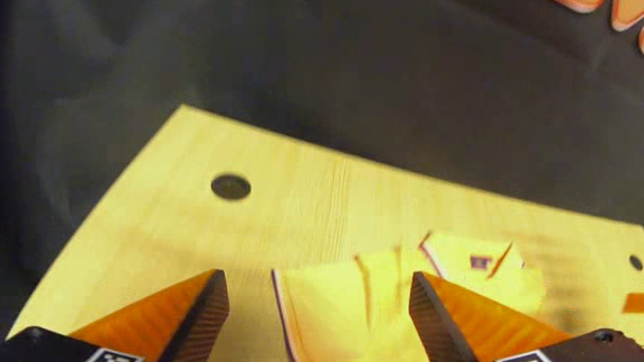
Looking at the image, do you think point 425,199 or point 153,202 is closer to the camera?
point 153,202

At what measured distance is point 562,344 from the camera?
77 millimetres

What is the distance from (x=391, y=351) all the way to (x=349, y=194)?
10.66 inches

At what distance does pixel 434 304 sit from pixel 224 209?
0.367 m

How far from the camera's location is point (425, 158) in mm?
595

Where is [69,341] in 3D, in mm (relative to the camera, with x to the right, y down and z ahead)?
(-74, 59, 78)

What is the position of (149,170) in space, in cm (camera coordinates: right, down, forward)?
(-24.2, -1.0, 46.2)

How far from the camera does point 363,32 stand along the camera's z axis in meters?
0.456

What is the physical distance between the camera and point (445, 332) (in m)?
0.110

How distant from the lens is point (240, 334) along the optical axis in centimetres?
33.2

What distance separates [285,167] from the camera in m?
0.551

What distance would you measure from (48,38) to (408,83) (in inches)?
23.93

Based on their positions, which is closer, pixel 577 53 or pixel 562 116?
pixel 577 53

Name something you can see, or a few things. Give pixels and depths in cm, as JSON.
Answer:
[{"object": "table", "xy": [167, 218], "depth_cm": 41.4}, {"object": "spread sleeve", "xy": [315, 317], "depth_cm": 36.9}]

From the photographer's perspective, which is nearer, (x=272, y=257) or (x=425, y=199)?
(x=272, y=257)

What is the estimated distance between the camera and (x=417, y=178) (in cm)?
61.4

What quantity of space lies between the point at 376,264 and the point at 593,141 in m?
0.442

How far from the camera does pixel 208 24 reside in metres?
0.488
